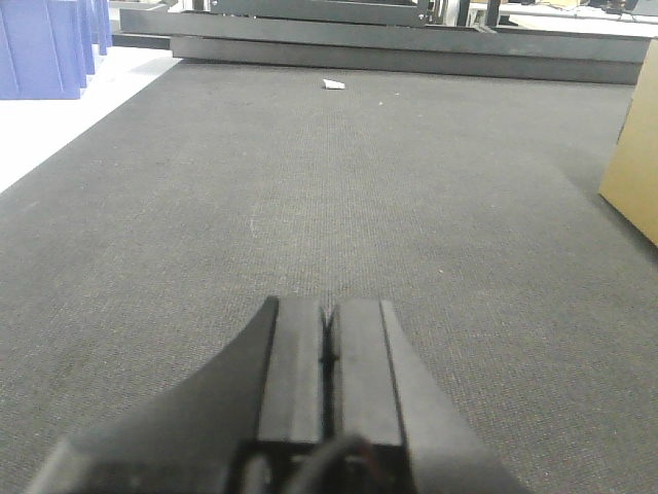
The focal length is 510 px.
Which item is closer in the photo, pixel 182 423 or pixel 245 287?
pixel 182 423

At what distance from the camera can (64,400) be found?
248 mm

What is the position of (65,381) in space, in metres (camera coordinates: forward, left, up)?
(0.259, 0.128, -0.080)

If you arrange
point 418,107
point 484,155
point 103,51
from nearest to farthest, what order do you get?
point 484,155, point 418,107, point 103,51

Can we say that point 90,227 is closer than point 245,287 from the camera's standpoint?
No

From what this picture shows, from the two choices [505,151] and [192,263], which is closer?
[192,263]

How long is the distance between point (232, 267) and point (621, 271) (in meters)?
0.29

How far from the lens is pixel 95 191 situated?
18.14 inches

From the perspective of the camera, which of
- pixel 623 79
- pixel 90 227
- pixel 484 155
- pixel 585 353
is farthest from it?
pixel 623 79

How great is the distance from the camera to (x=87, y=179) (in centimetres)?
48.8

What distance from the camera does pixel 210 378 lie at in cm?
8.3

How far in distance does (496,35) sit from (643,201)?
664mm

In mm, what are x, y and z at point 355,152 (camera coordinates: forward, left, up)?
(577, -44, 82)

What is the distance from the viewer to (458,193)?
48.9 centimetres

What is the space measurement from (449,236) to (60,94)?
2.256ft

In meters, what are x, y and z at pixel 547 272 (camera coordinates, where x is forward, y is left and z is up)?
(0.373, -0.169, -0.035)

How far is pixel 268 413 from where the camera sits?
7.4 centimetres

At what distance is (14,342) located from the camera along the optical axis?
28.3 centimetres

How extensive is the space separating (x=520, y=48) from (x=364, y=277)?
2.749 ft

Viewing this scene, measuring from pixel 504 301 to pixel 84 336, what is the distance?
0.26 metres

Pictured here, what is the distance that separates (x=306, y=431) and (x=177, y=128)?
601 mm

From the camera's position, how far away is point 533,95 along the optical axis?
2.869 feet

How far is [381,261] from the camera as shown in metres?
0.37
